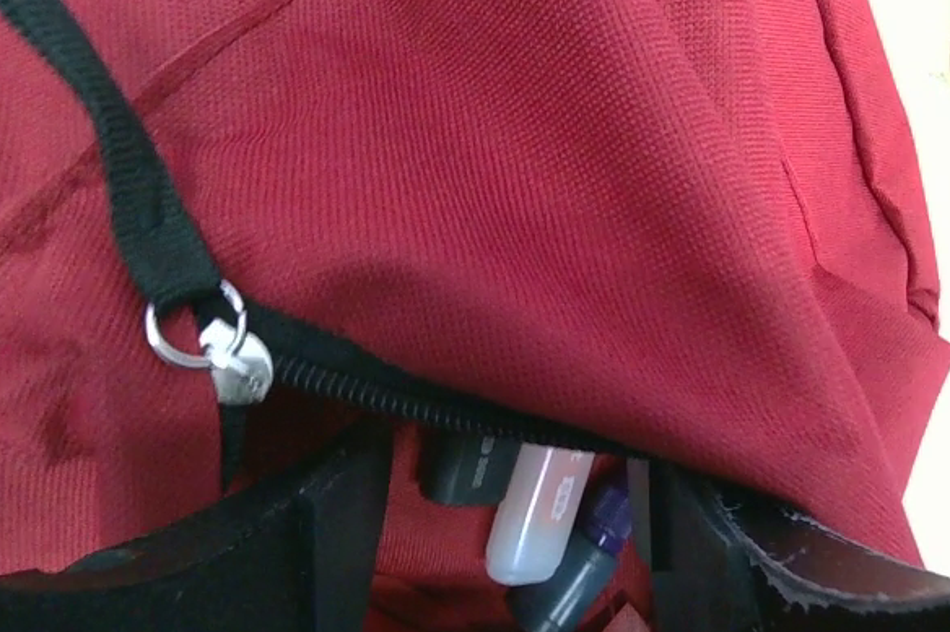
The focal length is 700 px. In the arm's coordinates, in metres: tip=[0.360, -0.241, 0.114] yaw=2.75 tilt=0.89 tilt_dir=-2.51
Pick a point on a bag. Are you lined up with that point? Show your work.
Bag: pixel (490, 158)
Spot straight below the gripper: (363, 359)
Error right in the picture ≈ -0.020 m (measured parallel to the ground, though from here the point appears right of the landing spot)
Error up in the picture ≈ 0.053 m
Picture right, in the arm's axes = (cos(yaw), sin(yaw)) = (cos(2.75), sin(2.75)) = (-0.924, 0.382)
Picture up, in the arm's axes = (-sin(yaw), cos(yaw)) = (-0.382, -0.924)
Move = error right · picture right + error up · picture up = -0.020 · (-0.924, 0.382) + 0.053 · (-0.382, -0.924) = (-0.002, -0.057) m
Target = tip + move = (0.360, -0.241) + (-0.002, -0.057) = (0.358, -0.298) m
Distance to move = √((-0.002)² + (-0.057)²) = 0.057 m
Lined up (within 0.02 m)? 0.057 ≥ 0.02, so no
